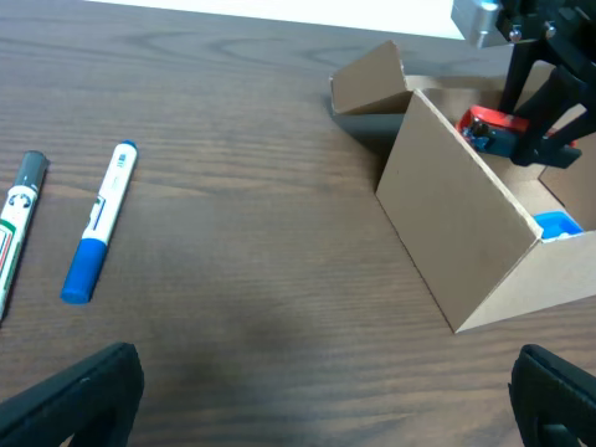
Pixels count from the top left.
| the surface at column 245, row 47 depth (meters) | 0.49 |
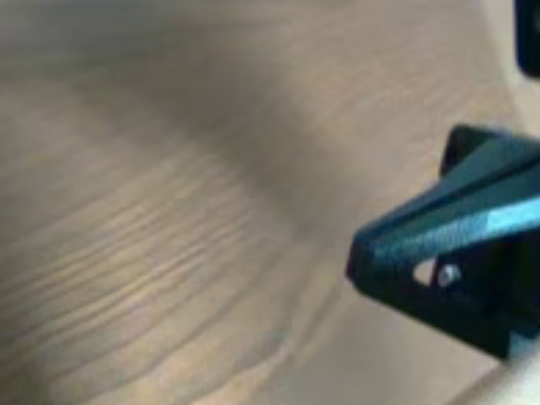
| the surface at column 216, row 213 depth (meters) | 0.49 |
